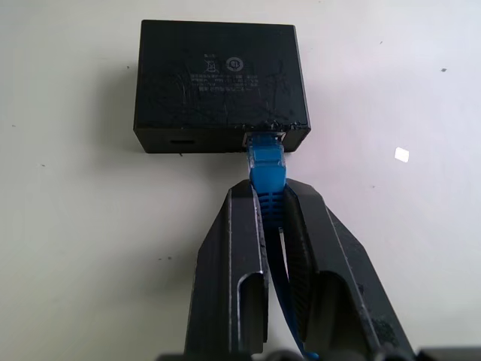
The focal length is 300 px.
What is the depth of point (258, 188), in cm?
8.7
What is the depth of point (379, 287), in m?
0.06
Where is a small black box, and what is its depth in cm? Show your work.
Pixel: (218, 83)
Edges: (137, 86), (302, 86)
Apparent span = 302 - 137 = 165 px
True span ≈ 5.3 cm
Distance from the camera = focal length × true span / apparent span = 300 × 5.3 / 165 = 9.6 cm
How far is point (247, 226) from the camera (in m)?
0.07
